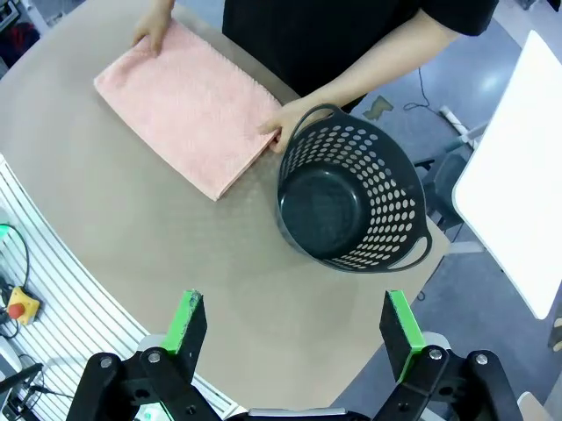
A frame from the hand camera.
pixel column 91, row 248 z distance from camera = 57.8 centimeters
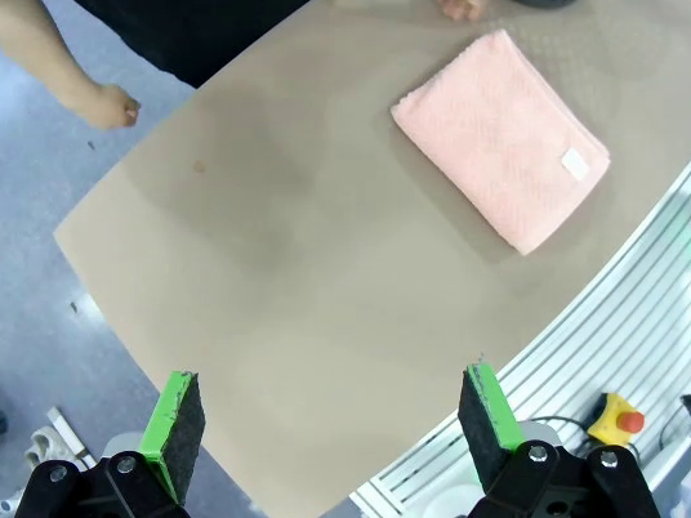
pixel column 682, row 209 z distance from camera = 75.9 centimeters
